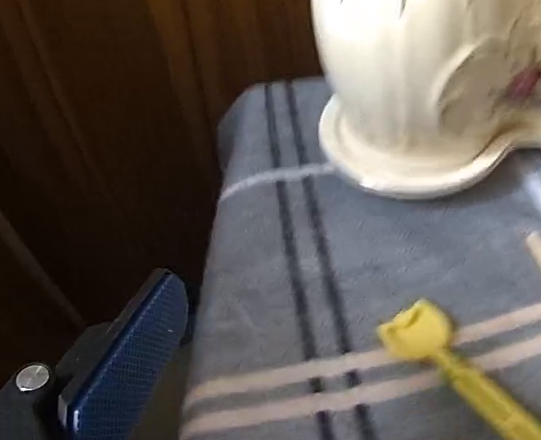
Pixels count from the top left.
<question>Can you tell how much farther the camera is from pixel [165, 217] than from pixel [500, 276], in centimeters?</question>
<answer>36.2 centimeters</answer>
<question>Can you tell how much farther the camera is from pixel [30, 286] than from pixel [293, 155], in centimeters?</question>
<answer>28.1 centimeters</answer>
<question>Can you tell how much farther the camera is from pixel [155, 170] than from pixel [293, 98], in centimeters?</question>
<answer>20.3 centimeters</answer>
<question>what is distance between pixel [408, 155] and pixel [293, 155]
Answer in centimeters.</question>
<answer>7.9 centimeters</answer>
<question>For this image, determine the depth of pixel [408, 155]. Answer in centimeters.</question>
<answer>21.6 centimeters</answer>
<question>Could you tell me how far apart pixel [165, 217] and pixel [293, 98] really are, in centimeters?</question>
<answer>29.6 centimeters</answer>
<question>How far off is pixel [30, 286] from pixel [500, 276], in centimeters?</question>
<answer>54.0 centimeters</answer>
